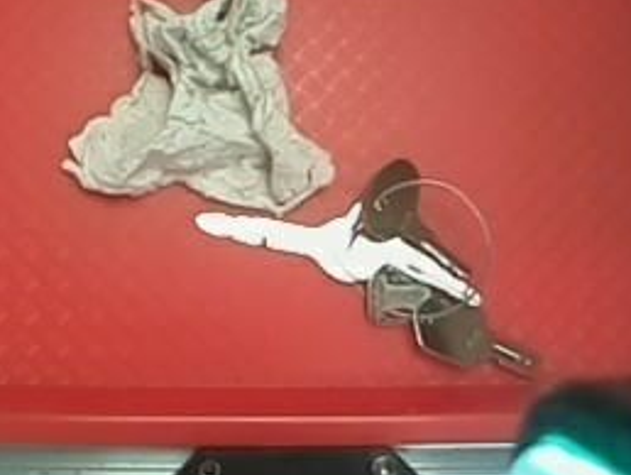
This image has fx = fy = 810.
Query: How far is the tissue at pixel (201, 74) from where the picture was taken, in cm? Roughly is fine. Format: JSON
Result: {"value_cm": 26}
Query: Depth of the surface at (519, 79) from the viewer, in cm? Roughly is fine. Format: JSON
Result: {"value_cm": 31}
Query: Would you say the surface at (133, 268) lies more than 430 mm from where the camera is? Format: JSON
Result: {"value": false}
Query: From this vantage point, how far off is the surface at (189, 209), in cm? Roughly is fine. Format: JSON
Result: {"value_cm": 29}
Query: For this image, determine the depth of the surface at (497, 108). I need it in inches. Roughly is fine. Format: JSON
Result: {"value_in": 12}
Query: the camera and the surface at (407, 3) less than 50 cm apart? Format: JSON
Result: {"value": true}
